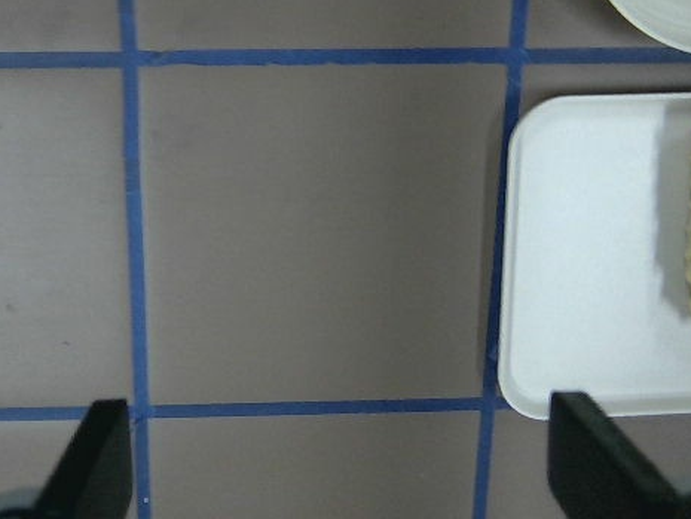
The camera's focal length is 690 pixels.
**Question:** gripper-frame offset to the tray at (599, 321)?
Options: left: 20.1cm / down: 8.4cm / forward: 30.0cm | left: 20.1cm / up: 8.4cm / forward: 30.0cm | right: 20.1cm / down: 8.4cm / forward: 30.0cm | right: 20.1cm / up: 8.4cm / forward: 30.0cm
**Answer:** right: 20.1cm / down: 8.4cm / forward: 30.0cm

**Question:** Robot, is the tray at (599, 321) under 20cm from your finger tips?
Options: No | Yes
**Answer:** No

